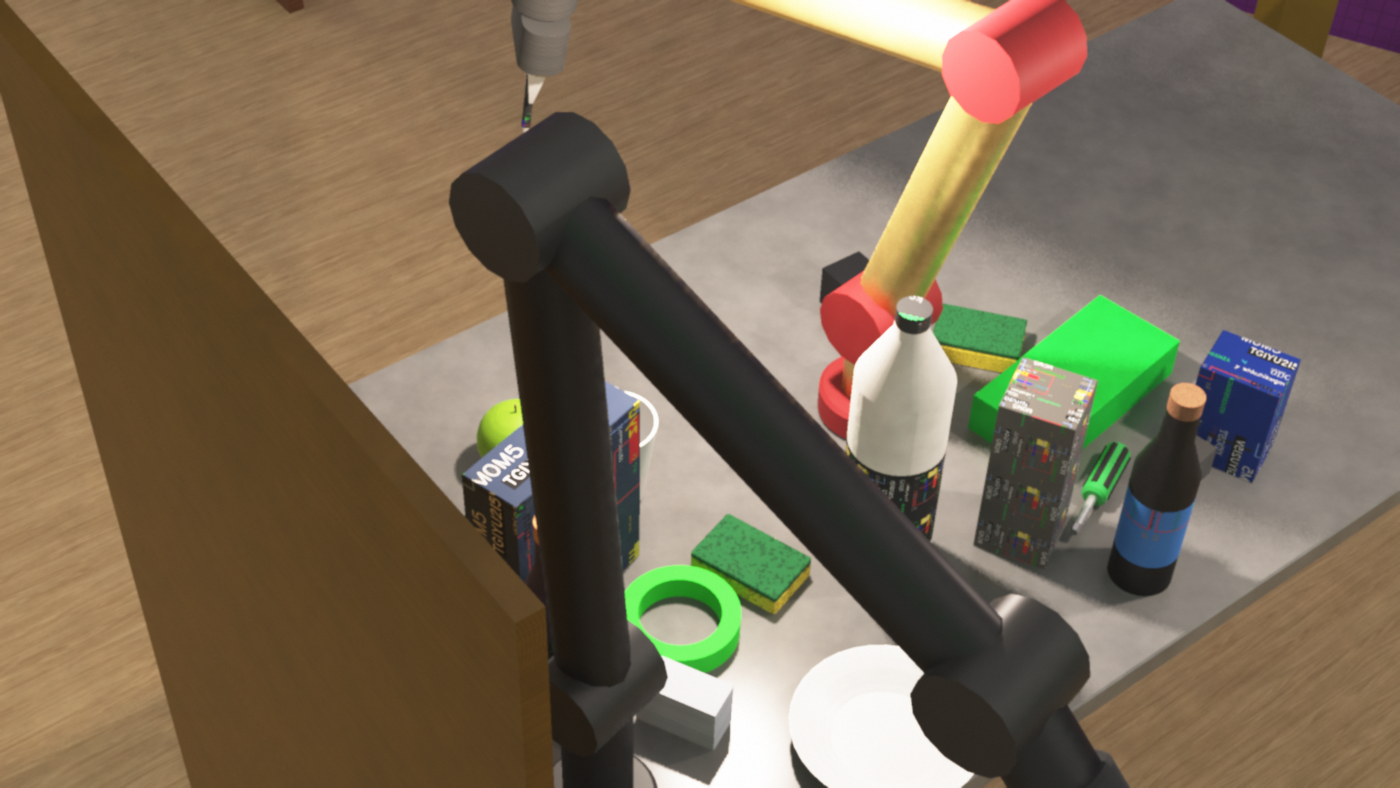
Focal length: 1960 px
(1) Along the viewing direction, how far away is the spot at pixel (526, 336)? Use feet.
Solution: Approx. 4.1 ft.
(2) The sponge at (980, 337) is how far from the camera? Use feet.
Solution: Approx. 6.6 ft.
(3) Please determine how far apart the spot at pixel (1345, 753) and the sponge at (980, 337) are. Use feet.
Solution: Approx. 3.9 ft.
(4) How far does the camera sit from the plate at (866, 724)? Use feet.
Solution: Approx. 5.6 ft.
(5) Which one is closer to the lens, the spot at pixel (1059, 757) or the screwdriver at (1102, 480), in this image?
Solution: The spot at pixel (1059, 757).
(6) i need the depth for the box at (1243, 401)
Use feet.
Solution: Approx. 6.1 ft.
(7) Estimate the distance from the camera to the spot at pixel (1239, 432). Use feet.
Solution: Approx. 6.2 ft.
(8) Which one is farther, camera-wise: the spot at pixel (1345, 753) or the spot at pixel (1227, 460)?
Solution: The spot at pixel (1345, 753).
